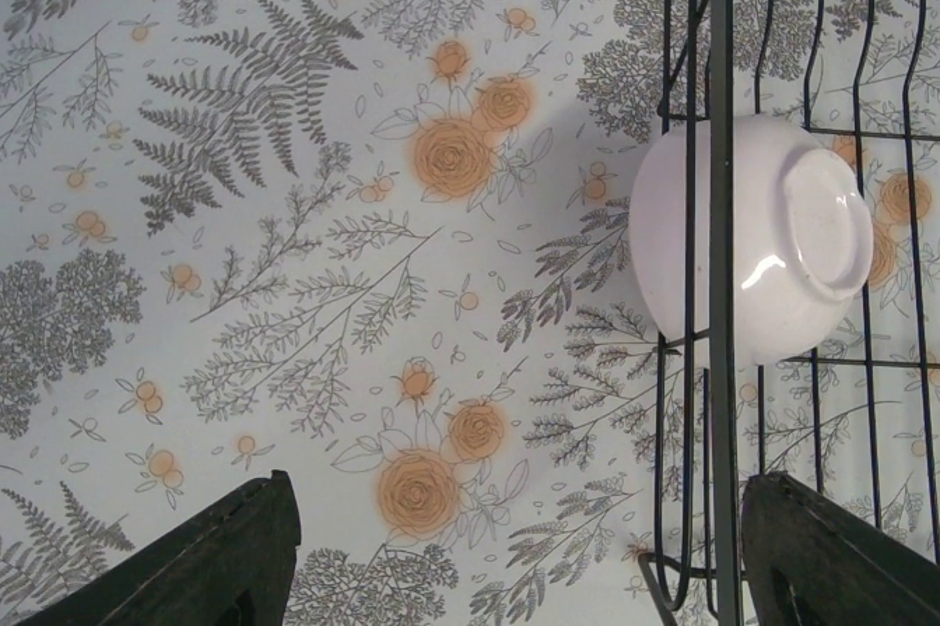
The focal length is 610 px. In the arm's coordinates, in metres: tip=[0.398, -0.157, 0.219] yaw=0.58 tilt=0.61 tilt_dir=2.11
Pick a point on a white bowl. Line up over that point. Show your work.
White bowl: pixel (800, 213)
Going straight down, the gripper lands at: (506, 432)
Error right in the picture ≈ 0.108 m
Error up in the picture ≈ 0.082 m
Picture right, in the arm's axes = (cos(yaw), sin(yaw)) = (cos(0.58), sin(0.58)) = (0.836, 0.548)
Picture up, in the arm's axes = (-sin(yaw), cos(yaw)) = (-0.548, 0.836)
Move = error right × picture right + error up × picture up = 0.108 × (0.836, 0.548) + 0.082 × (-0.548, 0.836) = (0.045, 0.128) m
New position = tip + move = (0.398, -0.157) + (0.045, 0.128) = (0.443, -0.029) m
Length of the move = √(0.045² + 0.128²) = 0.136 m
Lined up already (within 0.02 m)? 0.136 ≥ 0.02, so no
